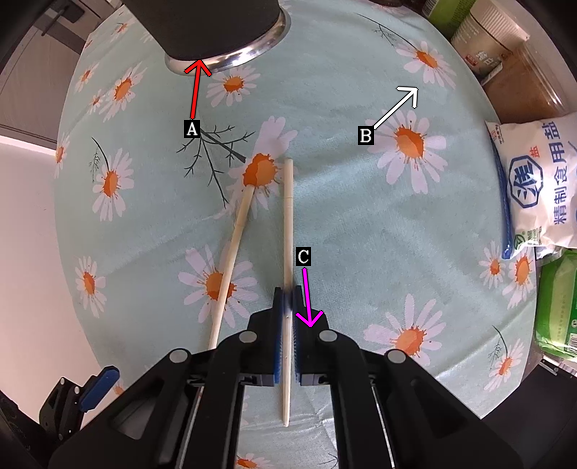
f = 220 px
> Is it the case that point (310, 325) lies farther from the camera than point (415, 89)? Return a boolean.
False
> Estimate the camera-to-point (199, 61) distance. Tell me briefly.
In camera coordinates, point (199, 61) has a depth of 122 mm.
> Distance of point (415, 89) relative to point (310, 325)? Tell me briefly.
The distance of point (310, 325) from point (415, 89) is about 174 mm.
